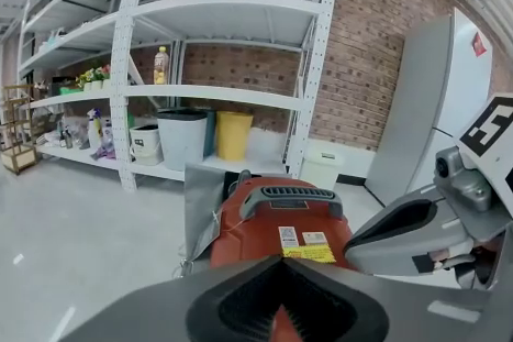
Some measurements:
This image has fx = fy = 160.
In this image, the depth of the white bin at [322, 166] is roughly 74.7 cm.
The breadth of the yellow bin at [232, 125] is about 18.9 cm.
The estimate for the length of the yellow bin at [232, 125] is 28.9 cm.
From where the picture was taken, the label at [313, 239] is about 19.6 cm away.
